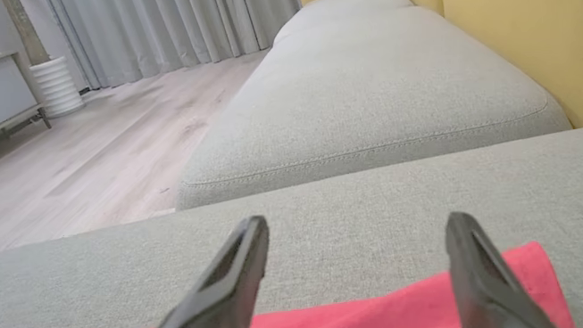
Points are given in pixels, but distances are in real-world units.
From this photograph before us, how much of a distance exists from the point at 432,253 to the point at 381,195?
0.316 ft

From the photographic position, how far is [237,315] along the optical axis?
8.5cm

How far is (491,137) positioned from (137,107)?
2.66 m

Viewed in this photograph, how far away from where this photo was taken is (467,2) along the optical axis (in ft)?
3.56

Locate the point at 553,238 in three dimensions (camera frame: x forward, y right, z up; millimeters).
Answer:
(243, 156, -44)

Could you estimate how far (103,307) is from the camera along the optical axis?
1.019 feet

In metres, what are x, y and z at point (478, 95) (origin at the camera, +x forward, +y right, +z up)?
(0.572, 0.252, 0.093)

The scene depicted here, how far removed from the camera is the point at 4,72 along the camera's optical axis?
2.73 metres

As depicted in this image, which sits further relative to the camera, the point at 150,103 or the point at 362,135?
the point at 150,103

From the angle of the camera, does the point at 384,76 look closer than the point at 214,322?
No

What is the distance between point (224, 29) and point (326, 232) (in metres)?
3.57

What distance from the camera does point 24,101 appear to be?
2823 millimetres

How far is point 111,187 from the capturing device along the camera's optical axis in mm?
1700

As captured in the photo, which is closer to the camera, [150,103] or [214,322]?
[214,322]

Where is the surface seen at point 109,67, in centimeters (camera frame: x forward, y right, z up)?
(390.5, -148.7, 79.2)

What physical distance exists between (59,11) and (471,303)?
4.27 metres

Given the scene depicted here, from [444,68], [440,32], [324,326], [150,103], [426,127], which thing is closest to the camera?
[324,326]

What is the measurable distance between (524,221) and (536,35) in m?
0.51

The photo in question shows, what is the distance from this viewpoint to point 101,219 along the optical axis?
1444 millimetres

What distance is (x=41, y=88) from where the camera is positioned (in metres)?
3.04

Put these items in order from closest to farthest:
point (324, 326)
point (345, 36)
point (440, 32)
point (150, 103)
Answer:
point (324, 326), point (440, 32), point (345, 36), point (150, 103)

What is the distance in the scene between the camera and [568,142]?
36.4 centimetres

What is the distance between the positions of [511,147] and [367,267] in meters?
0.21
